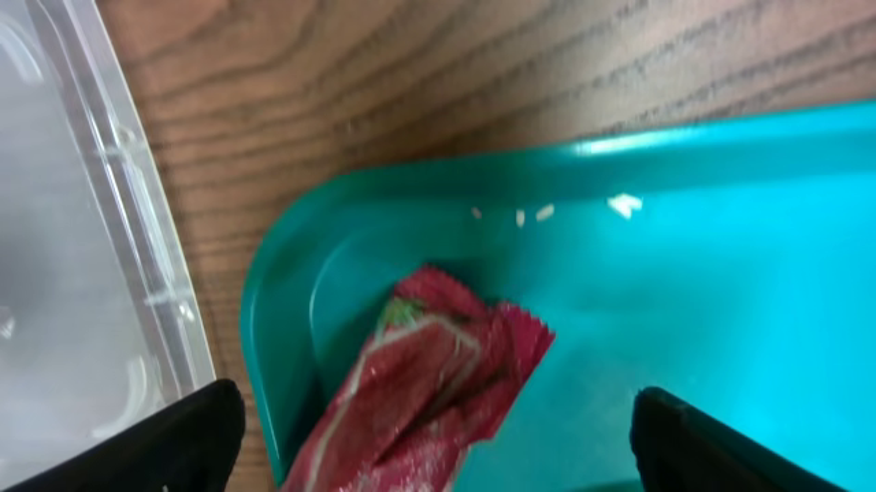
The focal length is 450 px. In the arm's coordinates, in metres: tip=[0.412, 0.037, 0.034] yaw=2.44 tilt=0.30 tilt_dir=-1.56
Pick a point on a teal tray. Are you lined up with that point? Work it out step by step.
Teal tray: at (701, 291)
Spot straight below the gripper: (449, 363)
Gap right in the image ~ 0.062 m
Gap up in the image ~ 0.017 m
Image right, in the arm's axes = (cos(yaw), sin(yaw)) = (cos(2.44), sin(2.44)) = (-0.764, 0.645)
Image up, in the arm's axes = (-sin(yaw), cos(yaw)) = (-0.645, -0.764)
Move = gap right * image right + gap up * image up = 0.062 * (-0.764, 0.645) + 0.017 * (-0.645, -0.764) = (-0.058, 0.027) m
New position = tip + move = (0.412, 0.037) + (-0.058, 0.027) = (0.354, 0.064) m
Distance to move = sqrt((-0.058)**2 + 0.027**2) = 0.064 m
Lined up (within 0.02 m)? 0.064 >= 0.02, so no
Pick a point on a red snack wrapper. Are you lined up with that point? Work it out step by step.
Red snack wrapper: at (455, 350)
Spot straight below the gripper: (449, 363)
Gap right in the image ~ 0.001 m
Gap up in the image ~ 0.002 m
Image right, in the arm's axes = (cos(yaw), sin(yaw)) = (cos(2.44), sin(2.44)) = (-0.764, 0.645)
Image up, in the arm's axes = (-sin(yaw), cos(yaw)) = (-0.645, -0.764)
Move = gap right * image right + gap up * image up = 0.001 * (-0.764, 0.645) + 0.002 * (-0.645, -0.764) = (-0.002, -0.001) m
New position = tip + move = (0.412, 0.037) + (-0.002, -0.001) = (0.410, 0.036) m
Distance to move = sqrt((-0.002)**2 + (-0.001)**2) = 0.002 m
Lined up (within 0.02 m)? 0.002 < 0.02, so yes
